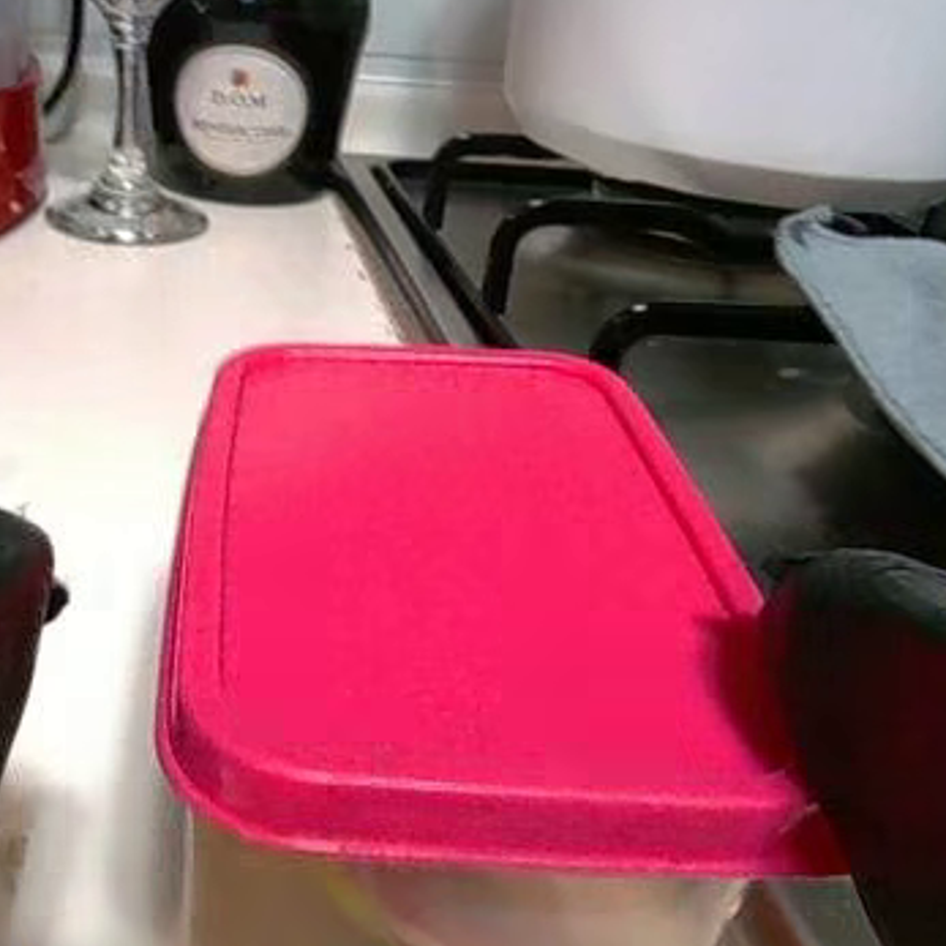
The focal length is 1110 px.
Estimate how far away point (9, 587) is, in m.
0.087
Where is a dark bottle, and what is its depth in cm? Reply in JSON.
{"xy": [257, 50], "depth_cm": 45.1}
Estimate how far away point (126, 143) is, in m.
0.446
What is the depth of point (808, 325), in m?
0.278
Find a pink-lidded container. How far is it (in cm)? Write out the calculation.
Location: (475, 740)
Edge pixels: (159, 741), (783, 741)
Apparent size = 783 − 159 = 624 px
Physical size ≈ 5.6 cm
Depth = focal length × physical size ÷ apparent size = 1110 × 5.6 ÷ 624 = 10.0 cm
